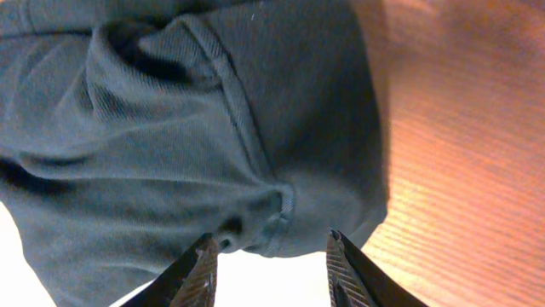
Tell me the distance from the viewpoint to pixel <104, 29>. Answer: ~16.6 centimetres
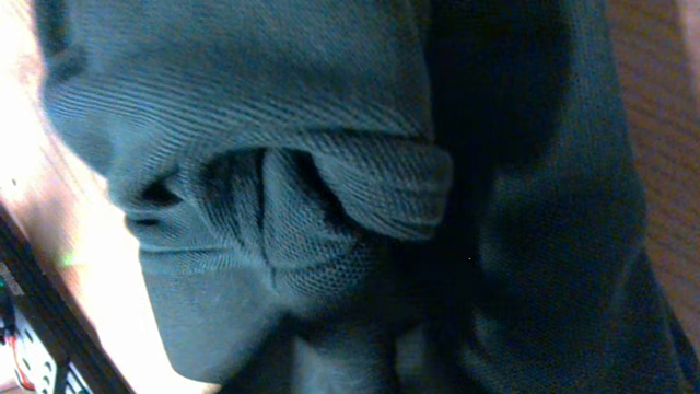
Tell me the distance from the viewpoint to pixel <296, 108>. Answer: ~7.8 centimetres
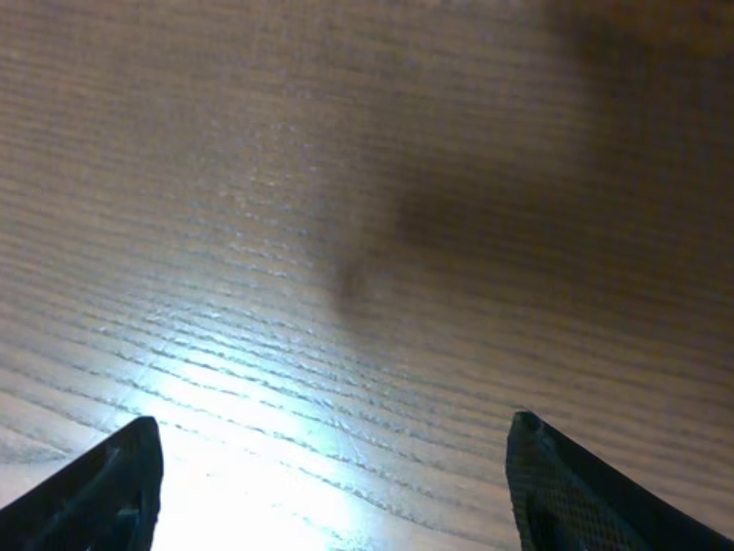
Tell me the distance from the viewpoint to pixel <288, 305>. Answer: ~16.5 centimetres
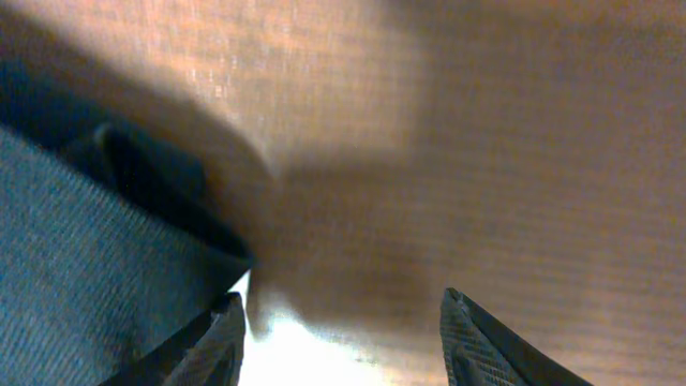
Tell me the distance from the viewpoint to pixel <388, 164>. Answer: ~10.4 centimetres
